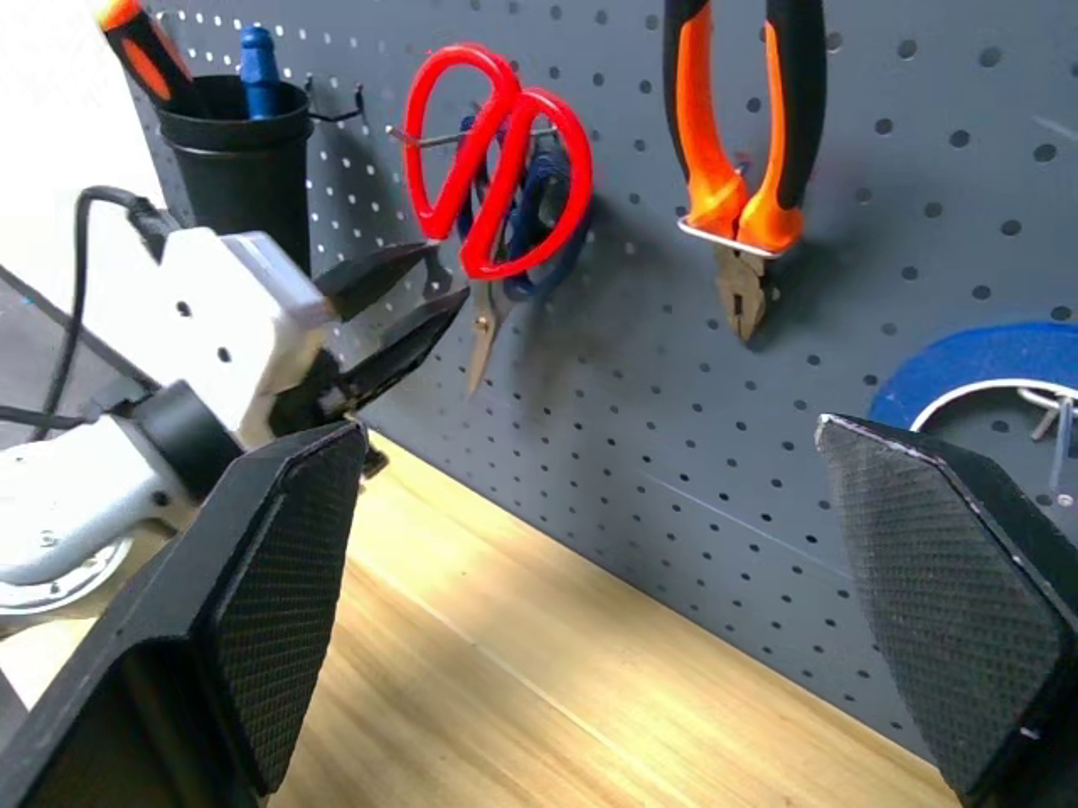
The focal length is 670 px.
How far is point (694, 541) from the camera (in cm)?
42.0
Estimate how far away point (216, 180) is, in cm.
36.7
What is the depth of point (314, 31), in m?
0.40
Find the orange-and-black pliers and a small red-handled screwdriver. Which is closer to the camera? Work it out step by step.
Orange-and-black pliers: at (758, 228), depth ≈ 24.4 cm
Small red-handled screwdriver: at (152, 59), depth ≈ 32.4 cm
Depths: 24.4 < 32.4
Closer: orange-and-black pliers
